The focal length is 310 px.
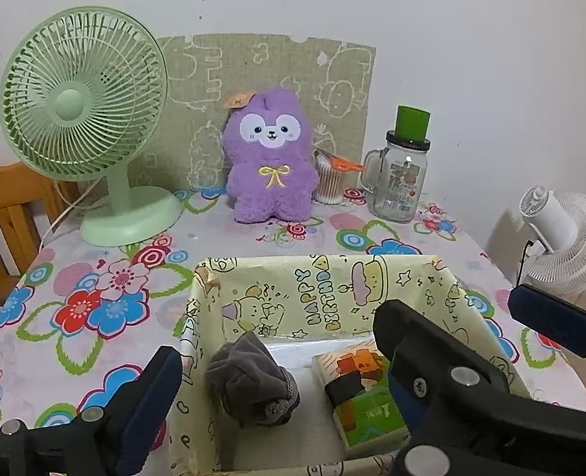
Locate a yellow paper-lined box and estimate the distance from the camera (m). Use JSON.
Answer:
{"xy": [321, 271], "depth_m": 0.230}

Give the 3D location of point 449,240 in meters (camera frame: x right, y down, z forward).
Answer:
(0.255, -0.001, 0.470)

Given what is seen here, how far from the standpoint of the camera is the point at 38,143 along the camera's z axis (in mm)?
261

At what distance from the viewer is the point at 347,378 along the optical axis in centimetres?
18.4

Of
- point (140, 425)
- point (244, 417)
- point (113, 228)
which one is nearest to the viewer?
point (140, 425)

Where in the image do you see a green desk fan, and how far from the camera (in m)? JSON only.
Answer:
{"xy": [81, 95], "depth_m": 0.249}

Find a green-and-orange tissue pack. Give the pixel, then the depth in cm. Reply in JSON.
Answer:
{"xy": [362, 401], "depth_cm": 17.0}

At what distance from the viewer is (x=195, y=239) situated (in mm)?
419

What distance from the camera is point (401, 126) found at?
0.438m

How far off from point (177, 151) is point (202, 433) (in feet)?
1.635

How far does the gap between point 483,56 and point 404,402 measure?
714 millimetres

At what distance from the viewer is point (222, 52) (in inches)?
17.70

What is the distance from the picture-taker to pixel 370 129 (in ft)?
1.846

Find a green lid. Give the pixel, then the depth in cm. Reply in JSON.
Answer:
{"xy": [412, 123], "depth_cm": 42.8}

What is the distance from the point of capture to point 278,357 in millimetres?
249

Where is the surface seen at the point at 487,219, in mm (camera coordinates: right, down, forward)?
(517, -60, 722)

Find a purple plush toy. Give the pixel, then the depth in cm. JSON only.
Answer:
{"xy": [270, 161], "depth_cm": 44.0}

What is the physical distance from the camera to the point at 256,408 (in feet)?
0.508

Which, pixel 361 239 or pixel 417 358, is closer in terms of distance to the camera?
pixel 417 358

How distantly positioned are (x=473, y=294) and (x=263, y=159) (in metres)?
0.341

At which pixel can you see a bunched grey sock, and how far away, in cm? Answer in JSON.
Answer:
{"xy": [252, 383], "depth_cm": 15.6}

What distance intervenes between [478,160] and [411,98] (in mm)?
237

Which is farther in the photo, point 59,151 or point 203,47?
point 203,47
